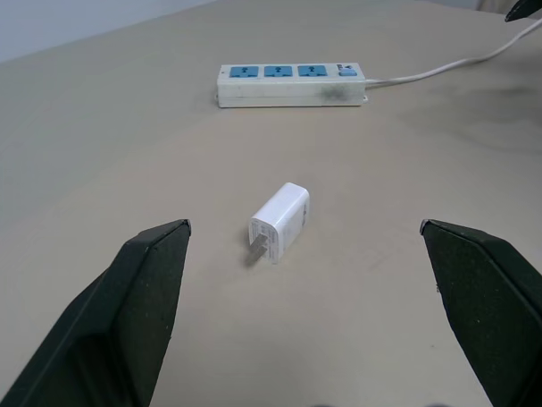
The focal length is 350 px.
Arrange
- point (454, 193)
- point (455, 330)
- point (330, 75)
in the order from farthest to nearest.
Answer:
point (330, 75), point (454, 193), point (455, 330)

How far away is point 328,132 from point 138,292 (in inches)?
13.03

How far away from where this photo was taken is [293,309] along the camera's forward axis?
0.222 metres

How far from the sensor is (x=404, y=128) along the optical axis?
376mm

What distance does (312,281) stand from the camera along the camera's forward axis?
0.237 meters

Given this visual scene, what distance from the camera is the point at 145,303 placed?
69 millimetres

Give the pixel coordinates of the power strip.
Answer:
(292, 85)

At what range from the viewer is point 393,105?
16.21 inches

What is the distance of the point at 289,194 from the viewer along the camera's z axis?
9.49 inches

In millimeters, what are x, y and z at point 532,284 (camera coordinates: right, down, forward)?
(49, 15, 64)

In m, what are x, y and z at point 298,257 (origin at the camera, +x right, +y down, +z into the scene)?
(0.020, 0.038, 0.252)

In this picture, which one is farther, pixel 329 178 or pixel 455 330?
pixel 329 178

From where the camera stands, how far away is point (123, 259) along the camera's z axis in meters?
0.071

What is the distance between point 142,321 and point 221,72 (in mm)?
398

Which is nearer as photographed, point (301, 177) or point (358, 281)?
point (358, 281)

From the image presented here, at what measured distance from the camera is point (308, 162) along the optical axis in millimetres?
333

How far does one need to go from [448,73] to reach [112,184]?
17.46 inches

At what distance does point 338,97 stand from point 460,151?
144 mm
